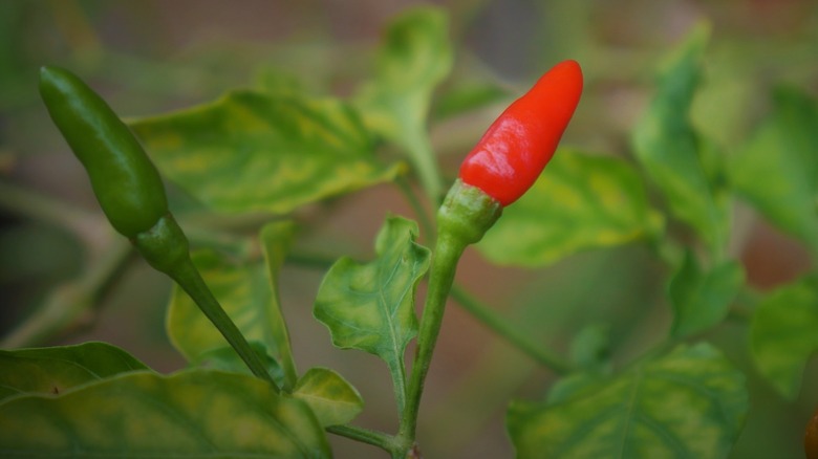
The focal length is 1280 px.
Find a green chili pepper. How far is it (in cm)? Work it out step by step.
Location: (134, 193)
Endpoints: (46, 67), (276, 388)
Size in pixels = sqrt((276 - 46)**2 + (388 - 67)**2) = 395 px
True size ~ 5.4 cm
Distance from the camera = focal length * true size / size in pixels = 1280 * 5.4 / 395 = 17.5 cm
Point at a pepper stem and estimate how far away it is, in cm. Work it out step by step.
Location: (190, 279)
Endpoints: (150, 228), (276, 390)
Size in pixels = sqrt((276 - 150)**2 + (390 - 228)**2) = 205 px
True size ~ 2.9 cm
Distance from the camera = focal length * true size / size in pixels = 1280 * 2.9 / 205 = 18.1 cm
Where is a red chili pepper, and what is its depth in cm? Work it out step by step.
Location: (524, 136)
Endpoints: (482, 190), (578, 64)
Size in pixels = sqrt((578 - 482)**2 + (190 - 64)**2) = 158 px
True size ~ 2.3 cm
Distance from the camera = focal length * true size / size in pixels = 1280 * 2.3 / 158 = 18.6 cm
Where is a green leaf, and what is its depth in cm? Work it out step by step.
Location: (264, 151)
Endpoints: (145, 145), (399, 166)
Size in pixels = sqrt((399 - 145)**2 + (166 - 145)**2) = 255 px
True size ~ 4.7 cm
Distance from the camera = focal length * true size / size in pixels = 1280 * 4.7 / 255 = 23.6 cm
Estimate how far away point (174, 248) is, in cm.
18.0
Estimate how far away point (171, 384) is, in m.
0.167
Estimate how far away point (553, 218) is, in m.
0.248
